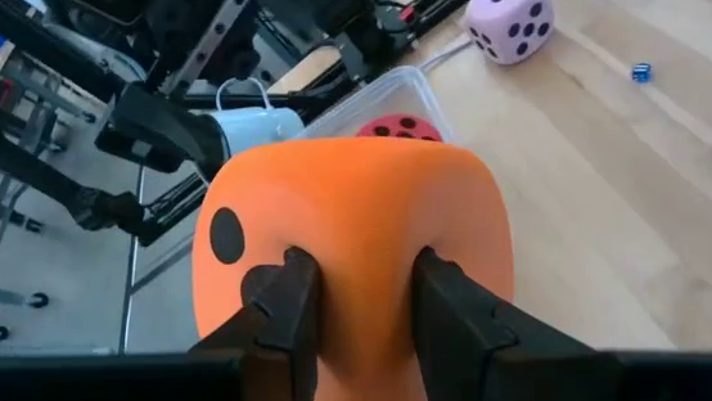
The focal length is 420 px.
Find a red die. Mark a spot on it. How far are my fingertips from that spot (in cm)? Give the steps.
Where the fingertips would meet: pixel (368, 267), depth ≈ 10.9 cm
Red die: pixel (404, 126), depth ≈ 43.7 cm
Ahead = object depth − fingertip depth = 43.7 − 10.9 = 32.8 cm
Right of the fingertips ≈ 6.9 cm
Down from the fingertips ≈ -9.1 cm
Distance = √(ahead² + right² + down²) = √(32.8² + 6.9² + (-9.1)²) = 34.7 cm
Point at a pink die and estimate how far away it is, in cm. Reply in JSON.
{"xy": [510, 12], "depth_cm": 49.4}
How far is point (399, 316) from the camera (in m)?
0.09
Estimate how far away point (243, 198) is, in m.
0.13
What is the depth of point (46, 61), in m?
0.60
